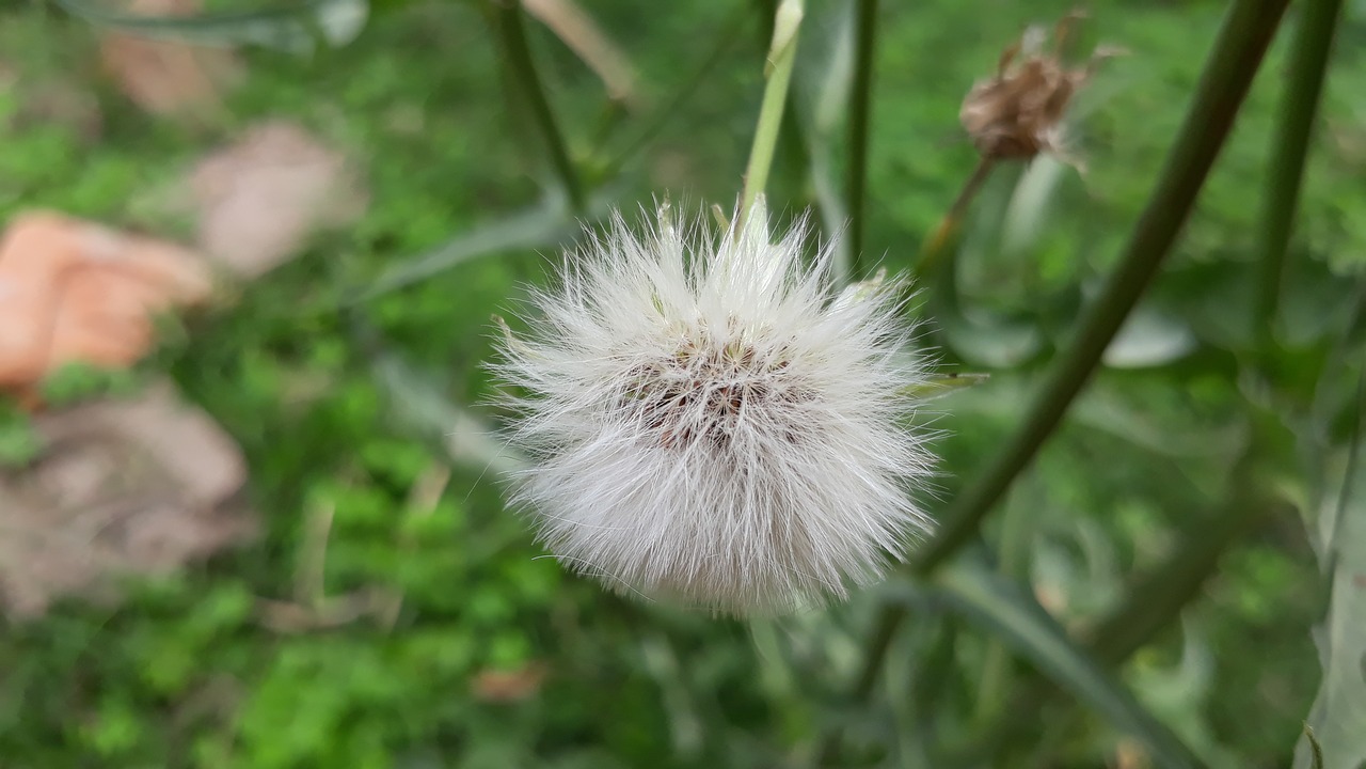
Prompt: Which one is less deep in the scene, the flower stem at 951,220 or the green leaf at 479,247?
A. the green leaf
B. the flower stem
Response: B

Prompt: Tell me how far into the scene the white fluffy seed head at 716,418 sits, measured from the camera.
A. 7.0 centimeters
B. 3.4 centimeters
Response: A

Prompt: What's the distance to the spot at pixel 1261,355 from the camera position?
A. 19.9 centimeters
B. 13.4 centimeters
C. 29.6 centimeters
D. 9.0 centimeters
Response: D

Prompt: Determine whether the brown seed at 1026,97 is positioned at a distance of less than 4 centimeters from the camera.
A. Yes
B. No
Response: B

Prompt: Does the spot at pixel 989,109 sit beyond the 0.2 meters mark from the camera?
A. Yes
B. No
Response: B

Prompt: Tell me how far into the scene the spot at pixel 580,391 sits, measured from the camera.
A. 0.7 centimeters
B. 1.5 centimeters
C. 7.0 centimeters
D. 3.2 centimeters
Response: C

